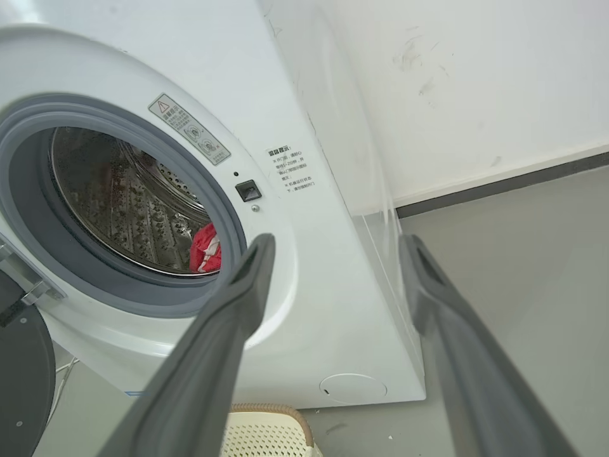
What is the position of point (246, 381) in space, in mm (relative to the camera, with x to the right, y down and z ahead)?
(-104, 275, 573)

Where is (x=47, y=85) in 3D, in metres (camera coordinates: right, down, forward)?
(-0.255, -0.142, 0.321)

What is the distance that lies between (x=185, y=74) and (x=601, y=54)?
0.893 metres

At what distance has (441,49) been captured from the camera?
27.66 inches

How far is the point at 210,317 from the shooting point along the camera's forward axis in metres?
0.081

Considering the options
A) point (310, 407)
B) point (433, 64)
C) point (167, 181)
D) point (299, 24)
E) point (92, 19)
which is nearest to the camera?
point (92, 19)

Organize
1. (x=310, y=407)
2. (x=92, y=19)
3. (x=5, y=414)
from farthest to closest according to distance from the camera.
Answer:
(x=310, y=407) → (x=5, y=414) → (x=92, y=19)

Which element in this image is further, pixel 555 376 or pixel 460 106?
pixel 460 106

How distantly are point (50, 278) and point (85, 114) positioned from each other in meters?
0.326

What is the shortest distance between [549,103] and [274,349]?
0.851 m

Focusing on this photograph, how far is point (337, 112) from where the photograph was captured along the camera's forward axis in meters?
0.404

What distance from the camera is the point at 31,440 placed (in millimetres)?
485

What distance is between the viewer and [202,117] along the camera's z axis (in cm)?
31.0

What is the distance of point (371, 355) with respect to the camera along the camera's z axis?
468mm

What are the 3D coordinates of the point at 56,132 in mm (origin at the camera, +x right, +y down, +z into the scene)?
(-344, -134, 453)

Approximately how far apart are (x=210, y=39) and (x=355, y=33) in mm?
600

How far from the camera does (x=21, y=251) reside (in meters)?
0.490

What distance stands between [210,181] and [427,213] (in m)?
0.785

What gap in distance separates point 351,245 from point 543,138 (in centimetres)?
75.6

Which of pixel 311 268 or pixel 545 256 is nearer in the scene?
pixel 311 268

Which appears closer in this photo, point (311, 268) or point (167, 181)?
point (311, 268)

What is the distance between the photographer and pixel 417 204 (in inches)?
37.95

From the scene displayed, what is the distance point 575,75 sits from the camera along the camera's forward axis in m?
0.665
